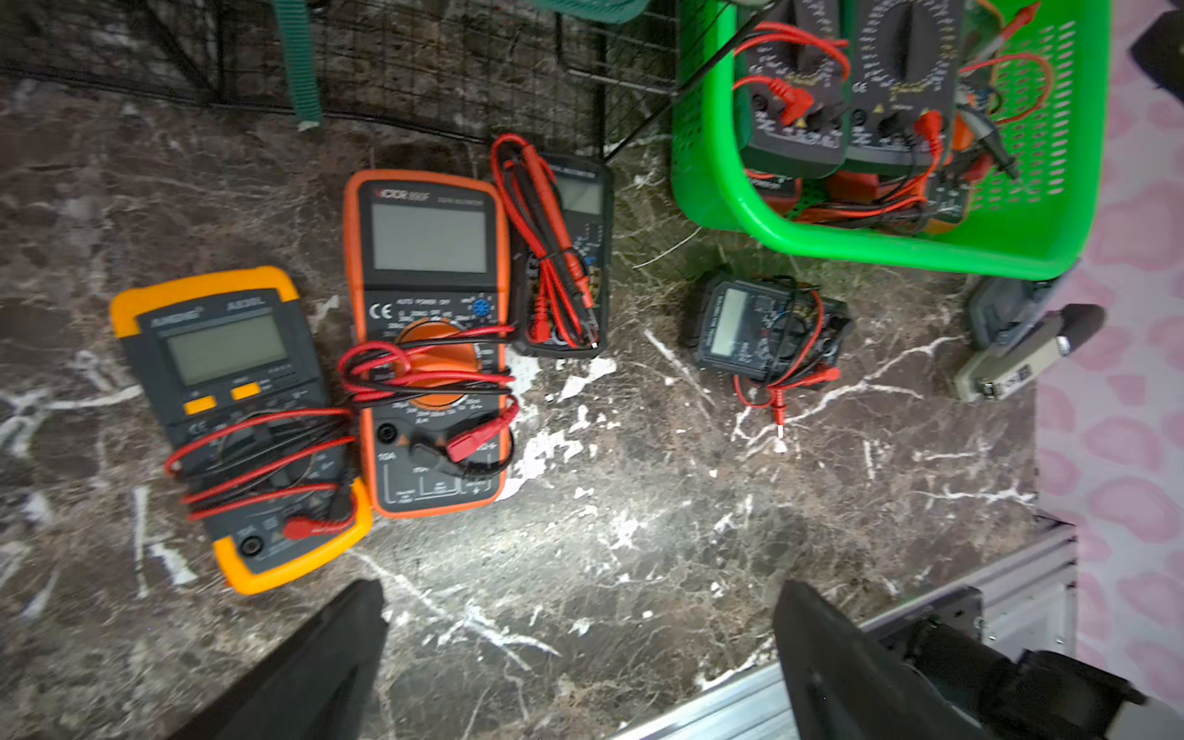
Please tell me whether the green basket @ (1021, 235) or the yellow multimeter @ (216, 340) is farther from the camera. The green basket.
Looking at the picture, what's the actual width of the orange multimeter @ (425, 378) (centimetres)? 7.6 centimetres.
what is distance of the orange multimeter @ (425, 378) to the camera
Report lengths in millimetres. 213 millimetres.
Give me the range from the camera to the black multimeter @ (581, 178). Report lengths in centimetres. 25.7 centimetres.
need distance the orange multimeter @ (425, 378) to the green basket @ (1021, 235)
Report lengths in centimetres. 49.5 centimetres.
